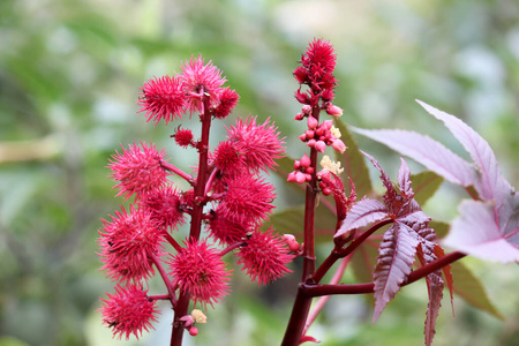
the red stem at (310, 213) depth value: 14.1 inches
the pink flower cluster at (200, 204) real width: 3.3 inches
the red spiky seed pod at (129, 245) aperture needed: 1.1 inches
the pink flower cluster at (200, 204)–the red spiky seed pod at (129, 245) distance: 1.3 inches
